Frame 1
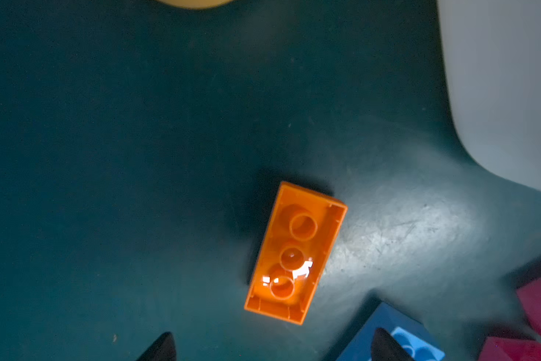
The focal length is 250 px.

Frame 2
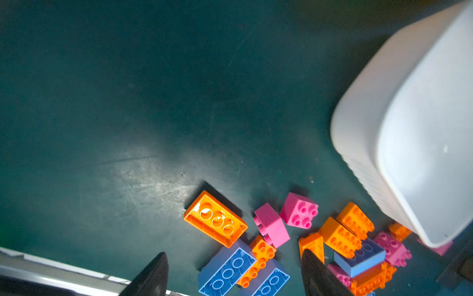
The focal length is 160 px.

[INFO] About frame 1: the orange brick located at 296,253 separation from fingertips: 1.6 inches.
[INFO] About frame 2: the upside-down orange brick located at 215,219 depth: 7.0 inches.
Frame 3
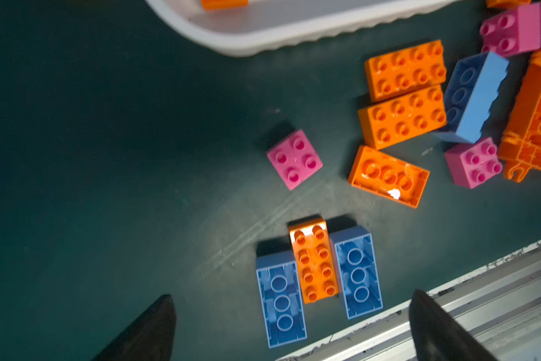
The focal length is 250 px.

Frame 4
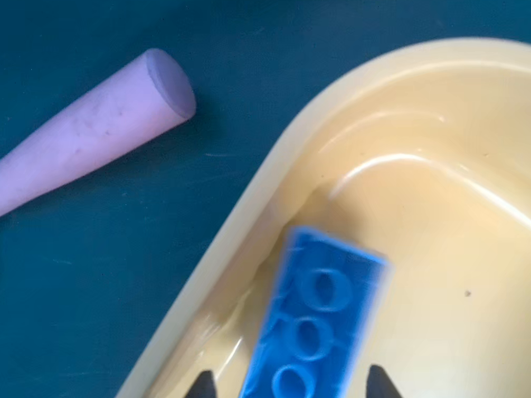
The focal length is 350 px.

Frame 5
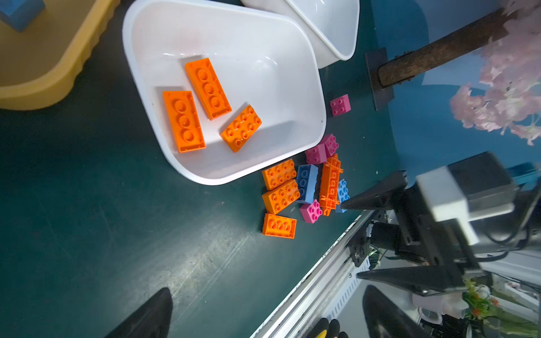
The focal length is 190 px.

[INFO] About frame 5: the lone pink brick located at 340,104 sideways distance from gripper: Right 6.3 inches.
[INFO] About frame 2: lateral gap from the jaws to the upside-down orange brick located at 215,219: Left 0.7 inches.
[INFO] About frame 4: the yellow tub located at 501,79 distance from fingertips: 3.5 inches.
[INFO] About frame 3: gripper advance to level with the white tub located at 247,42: 2.9 inches.
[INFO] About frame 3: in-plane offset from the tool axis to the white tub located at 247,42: Left 0.8 inches, then up 3.1 inches.
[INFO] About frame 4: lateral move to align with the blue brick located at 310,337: Right 0.3 inches.
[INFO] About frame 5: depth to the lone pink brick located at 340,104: 15.8 inches.
